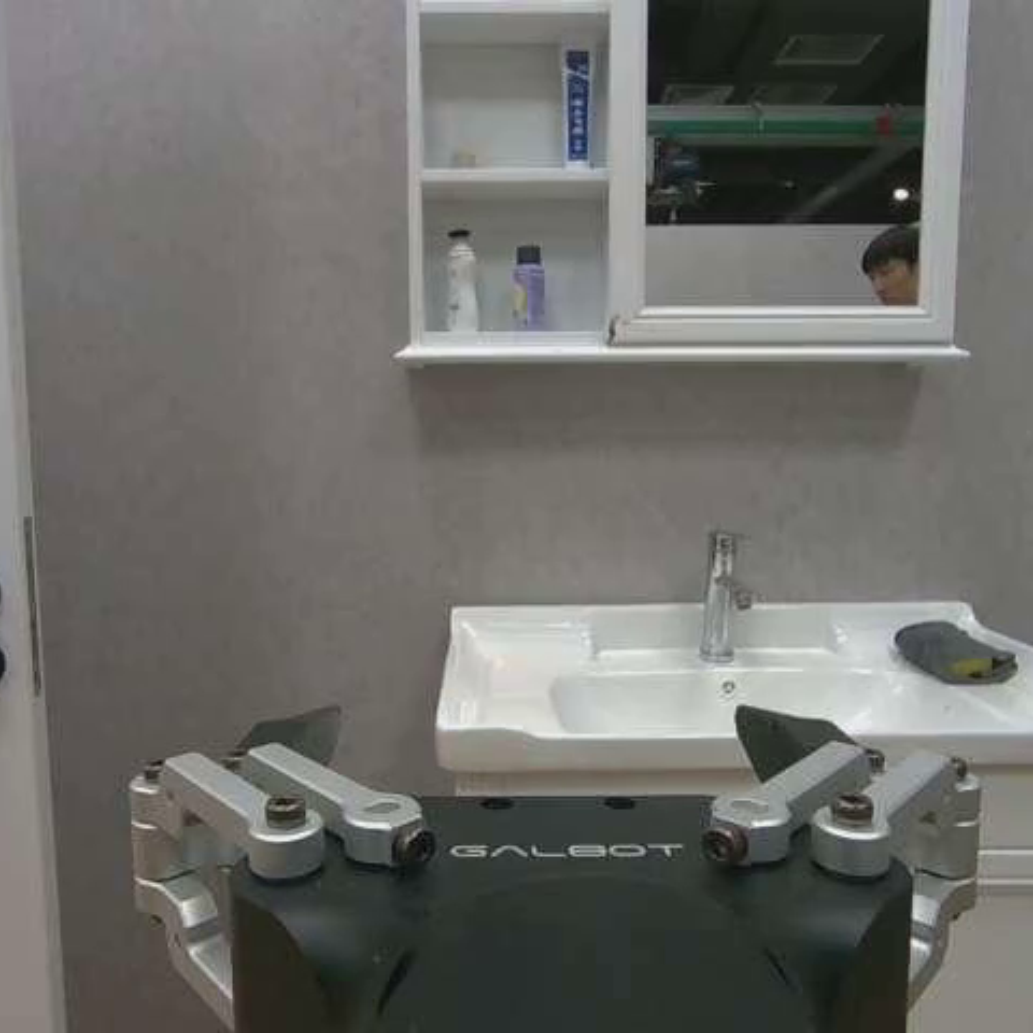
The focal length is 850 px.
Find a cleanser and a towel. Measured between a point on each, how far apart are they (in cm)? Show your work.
Cleanser: pixel (461, 285), depth ≈ 120.8 cm
Towel: pixel (954, 651), depth ≈ 113.4 cm
Difference in the image plane ≈ 84.3 cm
Depth difference = 120.8 - 113.4 = 7.4 cm
Total distance = √(difference in the image plane² + depth difference²) = √(84.3² + 7.4²) = 84.6 cm
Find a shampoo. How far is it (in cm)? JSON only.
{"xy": [532, 289], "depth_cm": 119.1}
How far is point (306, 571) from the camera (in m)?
1.33
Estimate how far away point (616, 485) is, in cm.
130.8
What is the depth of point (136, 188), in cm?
127.3
